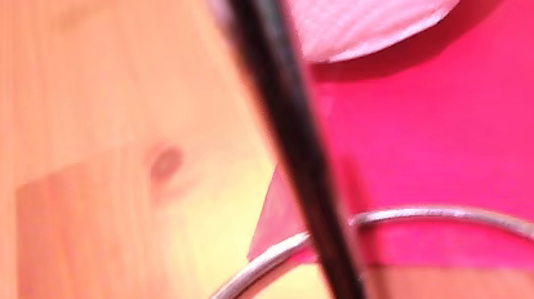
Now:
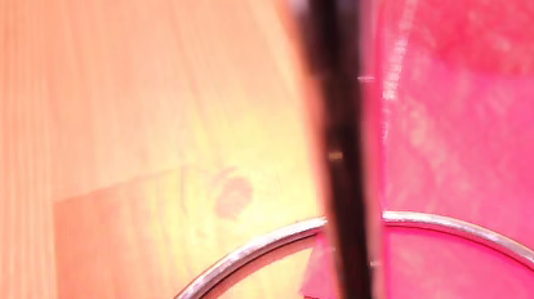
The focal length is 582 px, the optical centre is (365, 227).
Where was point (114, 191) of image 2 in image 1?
[66, 174]
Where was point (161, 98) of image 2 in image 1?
[109, 95]
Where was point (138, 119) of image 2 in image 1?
[89, 114]
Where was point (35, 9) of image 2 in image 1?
[5, 39]
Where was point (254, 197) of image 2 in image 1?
[185, 164]
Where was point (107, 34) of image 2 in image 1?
[65, 50]
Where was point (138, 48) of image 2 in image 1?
[91, 58]
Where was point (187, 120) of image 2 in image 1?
[130, 110]
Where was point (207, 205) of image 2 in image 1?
[144, 175]
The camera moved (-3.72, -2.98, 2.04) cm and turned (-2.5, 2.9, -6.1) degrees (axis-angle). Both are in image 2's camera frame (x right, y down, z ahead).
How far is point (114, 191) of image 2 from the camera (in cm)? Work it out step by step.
Match in image 1: (66, 174)
Lens distortion: small
Corrected for the turn = (66, 174) rotated by (2.5, -2.9, 6.1) degrees = (35, 112)
Disparity in x = 35 − 114 = -79 px
Pixels from centre = 35 − 365 = -330 px
Depth = (focal length × move right − pixels from centre × move ahead) / disparity = (582 × (-3.72) − (-330) × 2.04) / (-79) = (-2165.04 − (-673.2)) / (-79) = -1491.84 / (-79) = 18.9 cm
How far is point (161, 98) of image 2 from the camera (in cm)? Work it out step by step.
Match in image 1: (109, 95)
Lens distortion: small
Corrected for the turn = (109, 95) rotated by (2.5, -2.9, 6.1) degrees = (87, 35)
Disparity in x = 87 − 161 = -74 px
Pixels from centre = 87 − 365 = -278 px
Depth = (focal length × move right − pixels from centre × move ahead) / disparity = (582 × (-3.72) − (-278) × 2.04) / (-74) = (-2165.04 − (-567.12)) / (-74) = -1597.92 / (-74) = 21.6 cm
